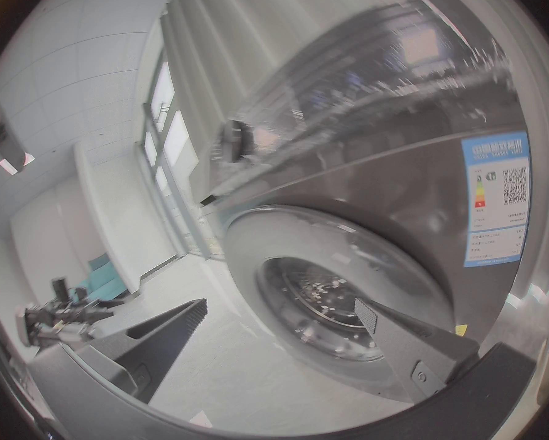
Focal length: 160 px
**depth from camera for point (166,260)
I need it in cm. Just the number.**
336.6

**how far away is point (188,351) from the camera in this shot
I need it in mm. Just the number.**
791

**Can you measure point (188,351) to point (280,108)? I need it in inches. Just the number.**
51.6

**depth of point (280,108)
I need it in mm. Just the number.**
139

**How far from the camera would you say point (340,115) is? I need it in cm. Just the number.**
10.4

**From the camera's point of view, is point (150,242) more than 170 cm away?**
yes

